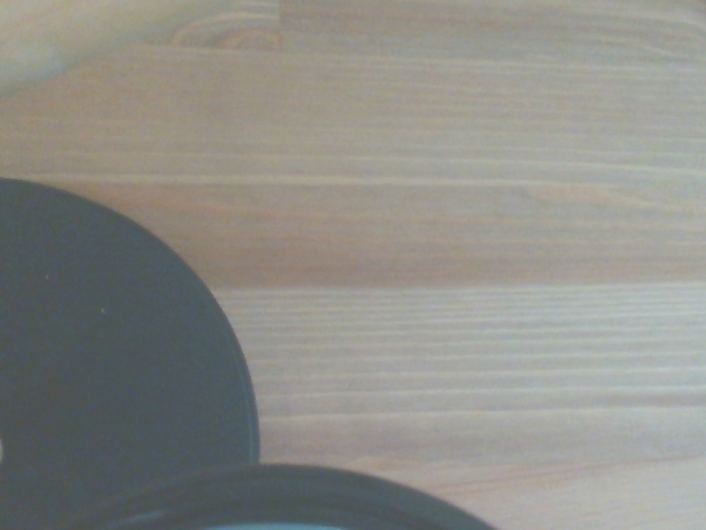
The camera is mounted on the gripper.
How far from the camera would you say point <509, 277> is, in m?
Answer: approximately 0.321m
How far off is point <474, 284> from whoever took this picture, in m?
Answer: approximately 0.319m
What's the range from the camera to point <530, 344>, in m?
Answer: approximately 0.317m
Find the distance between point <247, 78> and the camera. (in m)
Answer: approximately 0.323m
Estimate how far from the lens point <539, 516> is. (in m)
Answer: approximately 0.302m
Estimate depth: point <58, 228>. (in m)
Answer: approximately 0.293m
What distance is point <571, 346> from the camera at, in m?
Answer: approximately 0.319m
